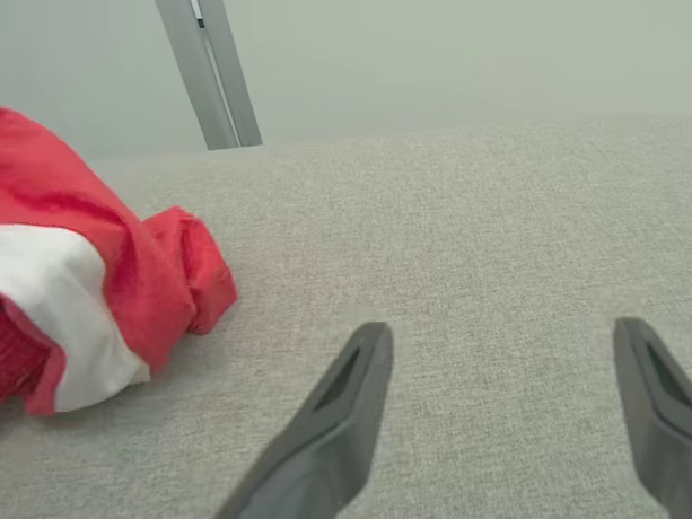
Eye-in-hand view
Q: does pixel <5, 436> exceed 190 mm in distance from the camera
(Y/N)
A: Y.
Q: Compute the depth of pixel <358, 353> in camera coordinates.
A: 99 mm.
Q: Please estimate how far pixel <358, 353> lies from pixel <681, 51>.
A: 837 mm.
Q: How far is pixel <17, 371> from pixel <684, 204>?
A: 354 mm.
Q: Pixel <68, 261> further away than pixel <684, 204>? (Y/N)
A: N.
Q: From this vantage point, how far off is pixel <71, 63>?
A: 789 mm.
